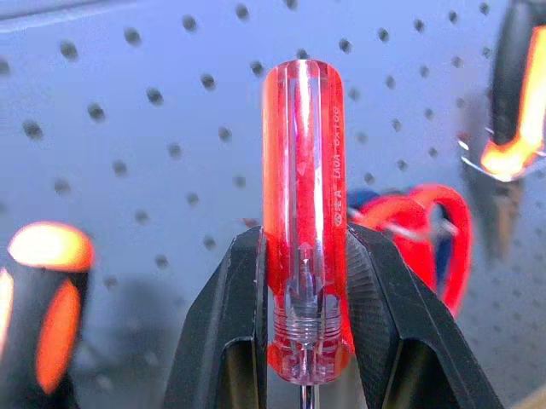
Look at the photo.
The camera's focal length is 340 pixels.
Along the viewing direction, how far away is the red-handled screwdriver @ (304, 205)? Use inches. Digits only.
3.6

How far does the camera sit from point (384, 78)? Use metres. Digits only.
0.190

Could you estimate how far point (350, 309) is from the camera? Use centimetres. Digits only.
9.0

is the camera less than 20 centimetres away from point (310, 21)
Yes

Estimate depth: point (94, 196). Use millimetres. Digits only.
155

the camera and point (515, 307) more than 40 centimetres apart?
No

